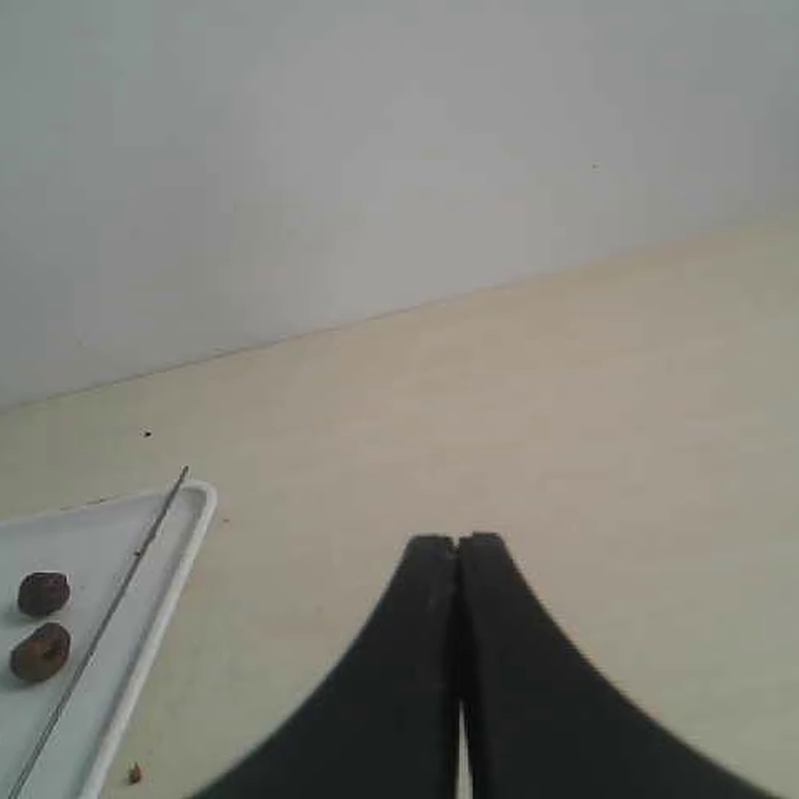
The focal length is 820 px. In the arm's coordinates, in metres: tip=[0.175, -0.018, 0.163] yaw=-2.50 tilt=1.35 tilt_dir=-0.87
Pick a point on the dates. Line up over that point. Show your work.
Dates: pixel (44, 595)
Where the gripper would land: below the image
Error right in the image ≈ -0.268 m
Error up in the image ≈ 0.225 m
Image right, in the arm's axes = (cos(yaw), sin(yaw)) = (cos(-2.50), sin(-2.50)) = (-0.801, -0.598)
Image up, in the arm's axes = (-sin(yaw), cos(yaw)) = (0.598, -0.801)
Move = error right * image right + error up * image up = -0.268 * (-0.801, -0.598) + 0.225 * (0.598, -0.801) = (0.349, -0.020) m
Target = tip + move = (0.175, -0.018) + (0.349, -0.020) = (0.524, -0.038) m
Length of the move = sqrt(0.349^2 + (-0.020)^2) = 0.350 m
Already lined up (within 0.02 m)? 0.350 >= 0.02, so no
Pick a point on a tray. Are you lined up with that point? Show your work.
Tray: pixel (163, 585)
Where the gripper would land: below the image
Error right in the image ≈ -0.205 m
Error up in the image ≈ 0.230 m
Image right, in the arm's axes = (cos(yaw), sin(yaw)) = (cos(-2.50), sin(-2.50)) = (-0.801, -0.598)
Image up, in the arm's axes = (-sin(yaw), cos(yaw)) = (0.598, -0.801)
Move = error right * image right + error up * image up = -0.205 * (-0.801, -0.598) + 0.230 * (0.598, -0.801) = (0.302, -0.062) m
Target = tip + move = (0.175, -0.018) + (0.302, -0.062) = (0.477, -0.080) m
Length of the move = sqrt(0.302^2 + (-0.062)^2) = 0.308 m
Lined up (within 0.02 m)? 0.308 >= 0.02, so no
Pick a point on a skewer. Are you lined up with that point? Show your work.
Skewer: pixel (114, 608)
Where the gripper would land: below the image
Error right in the image ≈ -0.230 m
Error up in the image ≈ 0.218 m
Image right, in the arm's axes = (cos(yaw), sin(yaw)) = (cos(-2.50), sin(-2.50)) = (-0.801, -0.598)
Image up, in the arm's axes = (-sin(yaw), cos(yaw)) = (0.598, -0.801)
Move = error right * image right + error up * image up = -0.230 * (-0.801, -0.598) + 0.218 * (0.598, -0.801) = (0.315, -0.037) m
Target = tip + move = (0.175, -0.018) + (0.315, -0.037) = (0.490, -0.055) m
Length of the move = sqrt(0.315^2 + (-0.037)^2) = 0.317 m
Lined up (within 0.02 m)? 0.317 >= 0.02, so no
